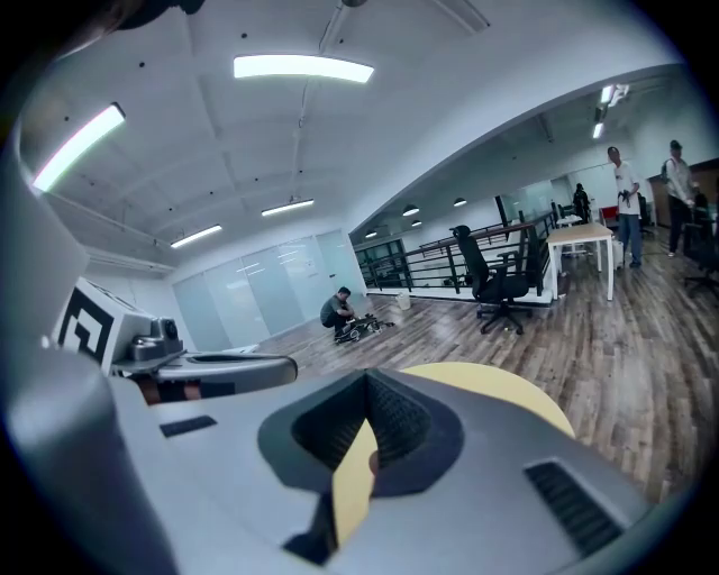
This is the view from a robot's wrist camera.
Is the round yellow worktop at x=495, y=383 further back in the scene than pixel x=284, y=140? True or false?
False.
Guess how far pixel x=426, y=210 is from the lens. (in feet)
17.1 ft.
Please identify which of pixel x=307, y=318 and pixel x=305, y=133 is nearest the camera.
Pixel x=305, y=133.
